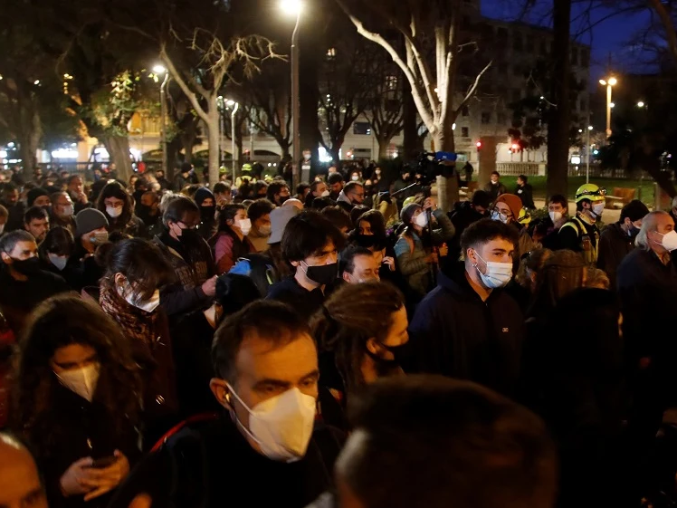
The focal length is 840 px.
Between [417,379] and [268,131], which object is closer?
[417,379]

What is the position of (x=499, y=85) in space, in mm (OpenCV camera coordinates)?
(11551, -12109, 59753)

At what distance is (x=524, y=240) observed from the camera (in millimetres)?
8914

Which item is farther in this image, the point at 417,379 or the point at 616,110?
the point at 616,110

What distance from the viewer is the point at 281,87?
48679 mm

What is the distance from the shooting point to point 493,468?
130 centimetres

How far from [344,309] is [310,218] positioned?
3.87ft

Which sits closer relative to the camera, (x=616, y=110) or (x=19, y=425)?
(x=19, y=425)

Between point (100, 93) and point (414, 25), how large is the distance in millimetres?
17201

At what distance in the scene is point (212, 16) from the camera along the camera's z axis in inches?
1080

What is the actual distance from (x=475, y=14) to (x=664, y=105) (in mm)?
18127

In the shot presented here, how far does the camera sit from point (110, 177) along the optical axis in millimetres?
33553

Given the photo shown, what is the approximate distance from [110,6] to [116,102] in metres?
5.27

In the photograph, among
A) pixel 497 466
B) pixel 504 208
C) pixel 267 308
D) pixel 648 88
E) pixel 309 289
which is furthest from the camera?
pixel 648 88

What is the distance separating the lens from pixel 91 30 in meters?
28.5

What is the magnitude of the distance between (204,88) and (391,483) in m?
27.5

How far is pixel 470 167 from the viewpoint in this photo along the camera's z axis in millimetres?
21770

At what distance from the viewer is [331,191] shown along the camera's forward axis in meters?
14.4

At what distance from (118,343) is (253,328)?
0.97 metres

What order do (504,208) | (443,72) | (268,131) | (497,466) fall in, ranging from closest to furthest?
(497,466) → (504,208) → (443,72) → (268,131)

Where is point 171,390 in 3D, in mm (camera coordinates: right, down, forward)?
(-773, 634, 3933)

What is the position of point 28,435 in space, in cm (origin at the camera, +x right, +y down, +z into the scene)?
(-109, 64, 301)

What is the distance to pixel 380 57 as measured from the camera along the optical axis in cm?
4835
